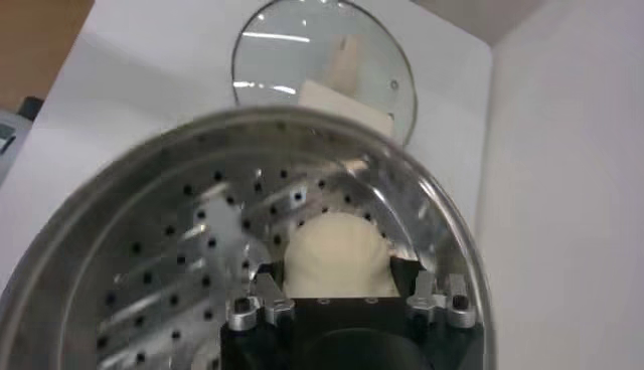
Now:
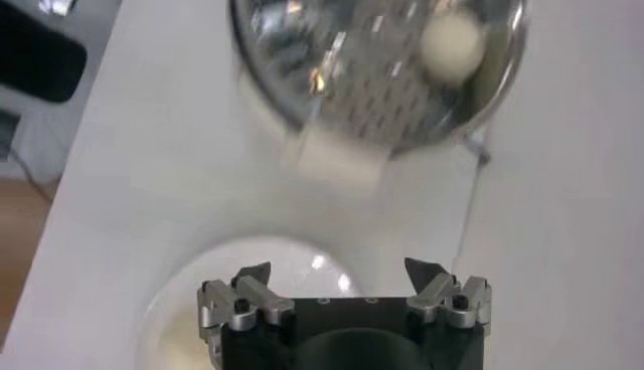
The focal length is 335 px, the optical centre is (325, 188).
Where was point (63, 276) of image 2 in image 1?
out of view
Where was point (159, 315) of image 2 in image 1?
out of view
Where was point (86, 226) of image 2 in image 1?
out of view
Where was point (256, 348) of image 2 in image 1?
on the gripper
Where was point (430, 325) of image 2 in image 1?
on the gripper
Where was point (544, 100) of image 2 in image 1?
[528, 316]
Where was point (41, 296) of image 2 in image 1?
out of view
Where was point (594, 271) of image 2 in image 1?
out of view
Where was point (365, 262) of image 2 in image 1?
out of view
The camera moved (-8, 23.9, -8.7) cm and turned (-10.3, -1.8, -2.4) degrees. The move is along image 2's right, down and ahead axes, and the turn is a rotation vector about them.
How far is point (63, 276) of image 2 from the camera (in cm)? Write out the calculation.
In image 1: out of view, so can't triangulate
Depth ≈ 39.7 cm
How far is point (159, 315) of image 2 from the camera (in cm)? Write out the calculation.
In image 1: out of view, so can't triangulate
Depth ≈ 42.1 cm
